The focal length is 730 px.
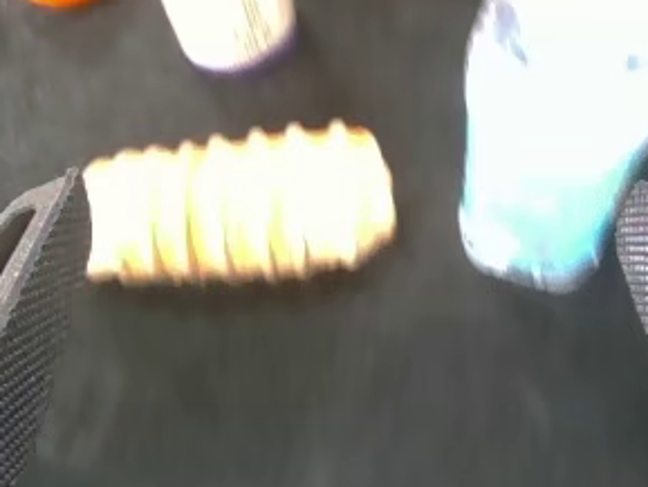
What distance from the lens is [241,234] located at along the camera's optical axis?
31.1cm

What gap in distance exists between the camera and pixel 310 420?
0.994 feet

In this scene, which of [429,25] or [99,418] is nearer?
[99,418]

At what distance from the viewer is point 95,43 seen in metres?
0.410

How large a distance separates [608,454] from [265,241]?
6.24 inches

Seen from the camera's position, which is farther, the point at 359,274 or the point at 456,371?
the point at 359,274

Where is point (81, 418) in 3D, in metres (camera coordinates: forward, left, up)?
(0.318, 0.107, -0.077)

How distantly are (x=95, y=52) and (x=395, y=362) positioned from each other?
0.807ft

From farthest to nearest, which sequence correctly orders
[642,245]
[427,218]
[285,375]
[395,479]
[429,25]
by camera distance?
[429,25], [427,218], [285,375], [395,479], [642,245]

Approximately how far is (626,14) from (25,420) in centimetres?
16.9

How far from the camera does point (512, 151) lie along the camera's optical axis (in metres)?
0.229

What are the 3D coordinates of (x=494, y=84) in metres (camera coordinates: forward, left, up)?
(0.213, -0.049, 0.046)

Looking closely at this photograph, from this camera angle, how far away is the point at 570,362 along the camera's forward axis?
0.297m

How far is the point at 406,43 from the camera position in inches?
14.85

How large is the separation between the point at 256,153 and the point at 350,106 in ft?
0.230

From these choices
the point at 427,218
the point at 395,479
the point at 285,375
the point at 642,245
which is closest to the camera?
the point at 642,245

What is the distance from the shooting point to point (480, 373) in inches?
11.83

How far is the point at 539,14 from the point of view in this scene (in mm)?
191

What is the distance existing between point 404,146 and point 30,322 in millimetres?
274

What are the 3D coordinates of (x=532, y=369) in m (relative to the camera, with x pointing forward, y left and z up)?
(0.298, -0.084, -0.051)

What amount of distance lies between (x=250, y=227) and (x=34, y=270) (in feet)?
0.698

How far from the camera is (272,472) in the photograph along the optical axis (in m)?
0.296

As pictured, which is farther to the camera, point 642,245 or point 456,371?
point 456,371
